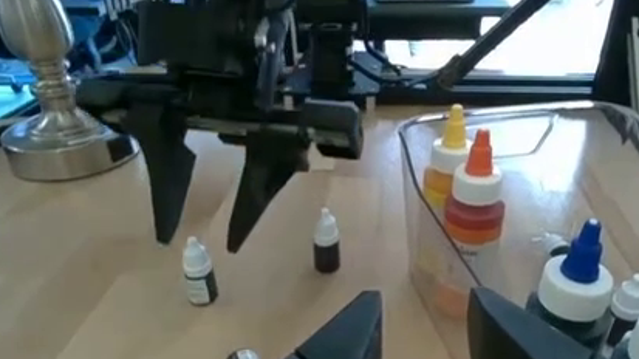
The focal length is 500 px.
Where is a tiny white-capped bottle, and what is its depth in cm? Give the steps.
Location: (197, 263)
Edges: (193, 236), (204, 304)
Apparent size = √((204 - 193)² + (304 - 236)²) = 69 px
Physical size ≈ 4.7 cm
Distance = focal length × physical size / apparent size = 500 × 4.7 / 69 = 34.1 cm
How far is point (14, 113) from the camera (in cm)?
59.4
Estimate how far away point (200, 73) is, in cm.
30.0
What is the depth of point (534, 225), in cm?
42.5
